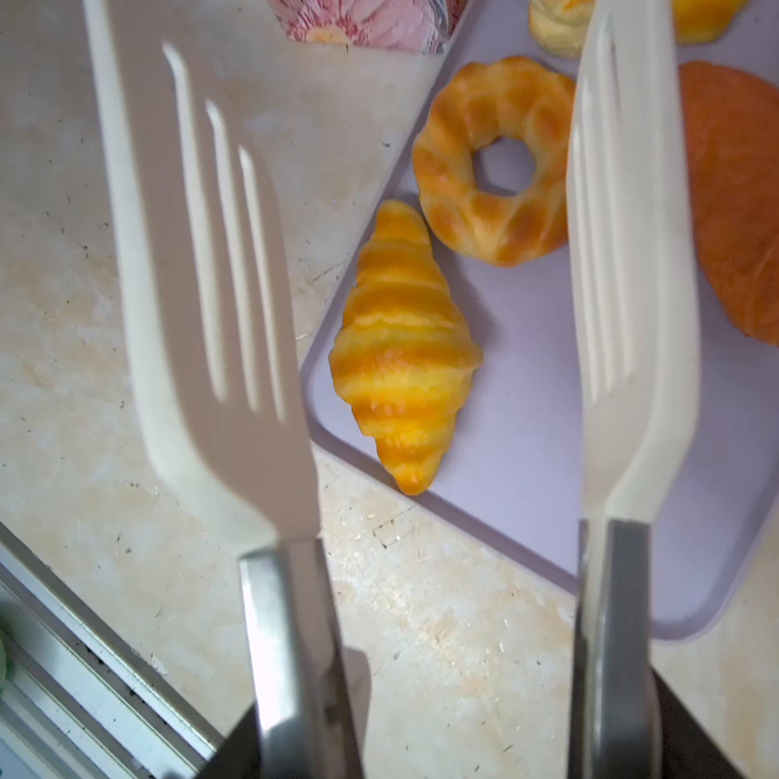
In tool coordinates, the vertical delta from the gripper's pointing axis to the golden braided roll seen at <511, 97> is 11.2 centimetres up.
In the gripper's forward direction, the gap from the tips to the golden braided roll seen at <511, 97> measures 22.7 centimetres.
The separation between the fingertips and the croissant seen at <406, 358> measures 14.8 centimetres.
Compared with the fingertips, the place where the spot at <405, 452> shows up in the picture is higher.
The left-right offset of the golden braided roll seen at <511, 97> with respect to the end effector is 3.2 centimetres to the right.
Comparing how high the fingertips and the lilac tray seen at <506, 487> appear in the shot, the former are lower.
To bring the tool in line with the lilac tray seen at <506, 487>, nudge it right.
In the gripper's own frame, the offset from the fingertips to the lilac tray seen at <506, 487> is 3.0 centimetres to the right, 7.6 centimetres down and 15.3 centimetres forward.
